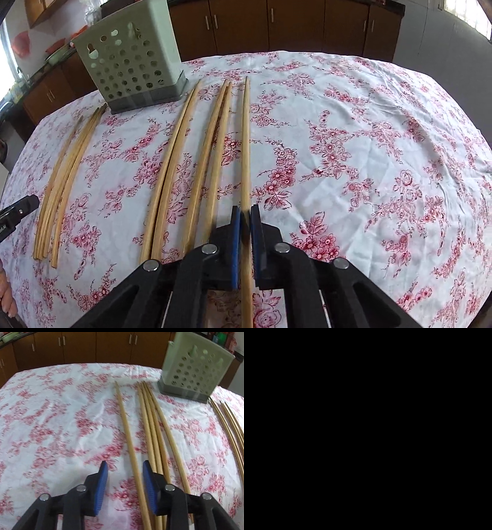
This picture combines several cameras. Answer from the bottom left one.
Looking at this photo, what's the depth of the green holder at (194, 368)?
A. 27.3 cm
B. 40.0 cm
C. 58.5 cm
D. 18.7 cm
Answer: D
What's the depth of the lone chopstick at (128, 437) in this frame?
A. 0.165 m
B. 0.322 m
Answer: A
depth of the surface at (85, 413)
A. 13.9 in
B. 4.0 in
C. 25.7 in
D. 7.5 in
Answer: D
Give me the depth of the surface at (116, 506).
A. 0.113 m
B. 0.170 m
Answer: A
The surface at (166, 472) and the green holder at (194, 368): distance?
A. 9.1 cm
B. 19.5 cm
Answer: B
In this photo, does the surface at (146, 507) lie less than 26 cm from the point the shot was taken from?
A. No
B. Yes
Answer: B
